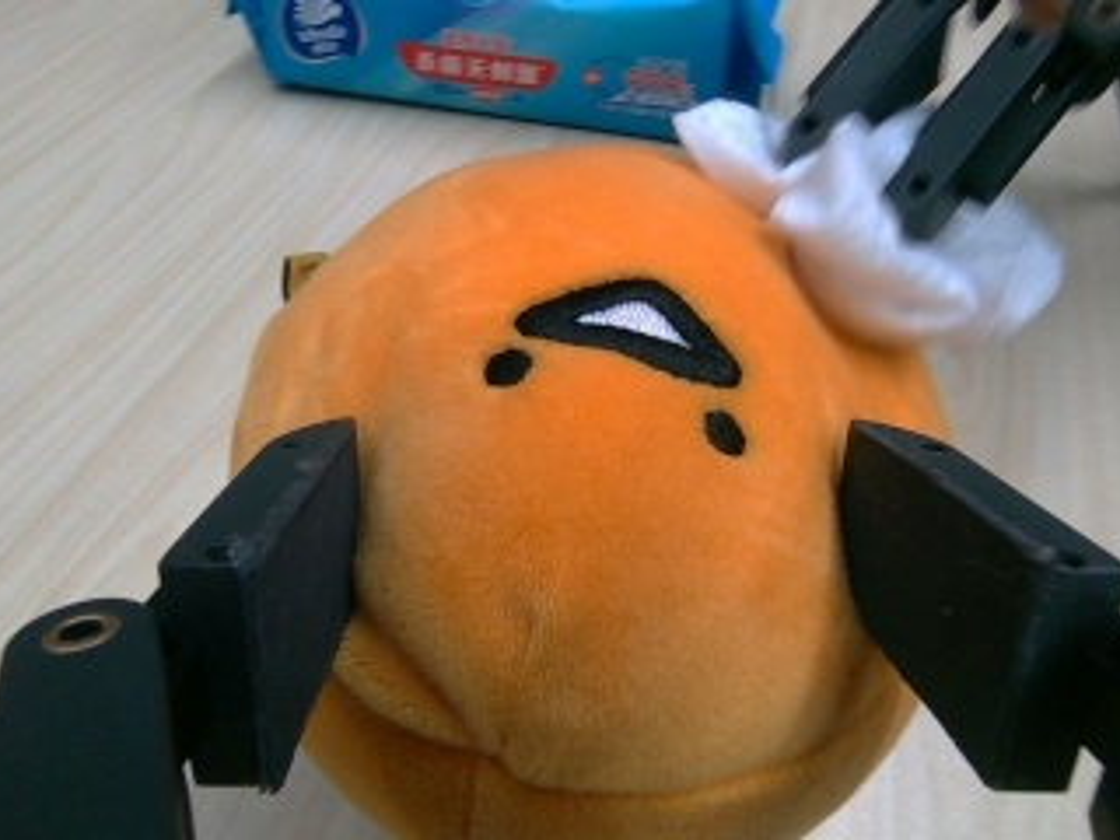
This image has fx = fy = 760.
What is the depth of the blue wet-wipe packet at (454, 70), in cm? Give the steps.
Real span ≈ 20.2 cm
Opposite edges: (267, 70), (778, 70)
Apparent span = 778 − 267 = 511 px
Depth = focal length × real span ÷ apparent span = 760 × 20.2 ÷ 511 = 30.0 cm
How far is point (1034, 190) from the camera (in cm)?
28.8
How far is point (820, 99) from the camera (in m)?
0.129
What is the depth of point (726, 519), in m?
0.084
